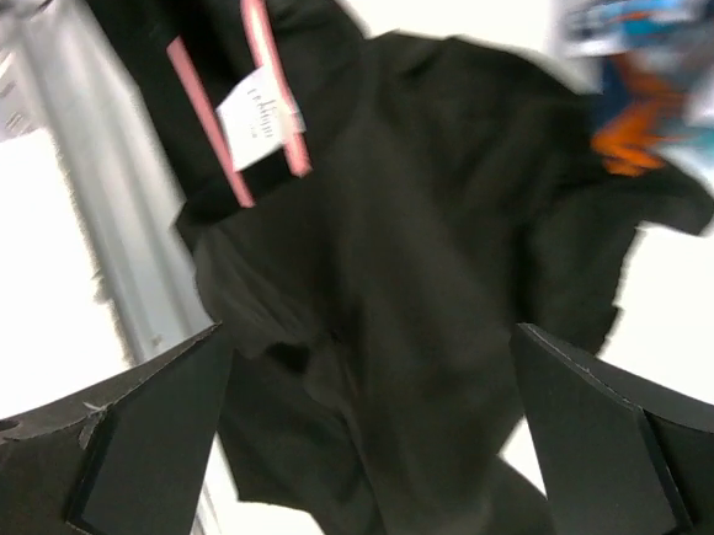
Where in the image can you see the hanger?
(266, 60)

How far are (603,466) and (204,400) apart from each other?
0.094 m

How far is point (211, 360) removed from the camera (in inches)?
5.23

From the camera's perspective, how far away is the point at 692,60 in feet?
0.726

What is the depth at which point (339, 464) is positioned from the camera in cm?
33.5

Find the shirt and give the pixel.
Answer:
[445,207]

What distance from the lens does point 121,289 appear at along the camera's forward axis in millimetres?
398

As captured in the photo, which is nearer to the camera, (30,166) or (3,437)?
(3,437)

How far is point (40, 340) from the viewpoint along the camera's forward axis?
0.375 metres

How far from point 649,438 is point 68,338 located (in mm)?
403

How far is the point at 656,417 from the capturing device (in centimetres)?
7.4

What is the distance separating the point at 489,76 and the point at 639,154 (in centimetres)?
14.7

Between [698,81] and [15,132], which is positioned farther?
[15,132]

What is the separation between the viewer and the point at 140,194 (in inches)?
15.95

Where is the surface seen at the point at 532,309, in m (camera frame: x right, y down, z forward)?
(0.130, 0.031, 0.353)

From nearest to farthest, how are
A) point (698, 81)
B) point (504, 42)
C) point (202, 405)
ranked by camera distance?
point (202, 405)
point (698, 81)
point (504, 42)

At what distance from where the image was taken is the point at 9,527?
2.47 inches

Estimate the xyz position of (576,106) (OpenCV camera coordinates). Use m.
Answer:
(0.168, -0.123, 0.359)

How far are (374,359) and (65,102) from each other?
340 millimetres
